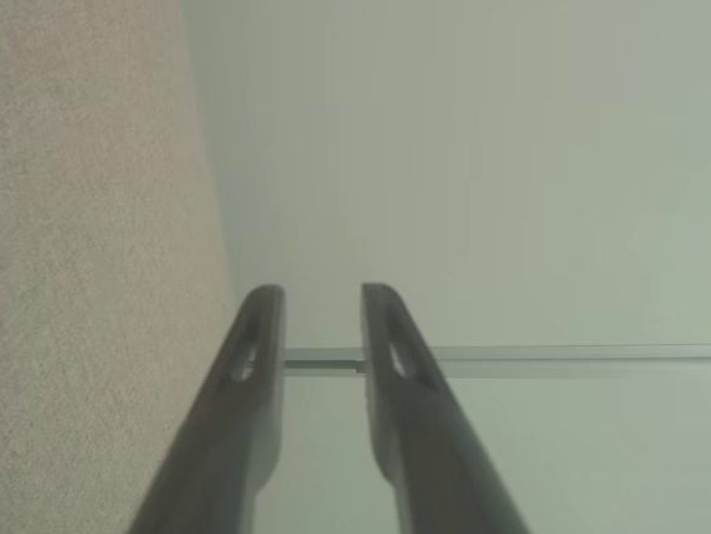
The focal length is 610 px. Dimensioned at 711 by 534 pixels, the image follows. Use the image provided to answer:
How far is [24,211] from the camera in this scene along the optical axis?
0.208m

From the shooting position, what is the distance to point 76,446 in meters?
0.251

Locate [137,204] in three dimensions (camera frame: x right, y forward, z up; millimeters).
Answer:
(-109, 299, 31)

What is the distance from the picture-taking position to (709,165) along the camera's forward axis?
0.645 m

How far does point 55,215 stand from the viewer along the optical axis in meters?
0.227

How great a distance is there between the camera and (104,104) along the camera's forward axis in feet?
0.865

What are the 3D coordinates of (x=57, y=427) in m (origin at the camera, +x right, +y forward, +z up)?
(-0.115, 0.235, -0.062)

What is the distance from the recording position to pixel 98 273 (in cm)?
26.2

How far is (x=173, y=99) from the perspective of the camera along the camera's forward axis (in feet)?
1.185

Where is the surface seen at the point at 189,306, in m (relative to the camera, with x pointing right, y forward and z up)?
(-0.104, 0.382, -0.024)

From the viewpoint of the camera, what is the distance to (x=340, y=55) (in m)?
0.609

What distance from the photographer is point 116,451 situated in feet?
0.932
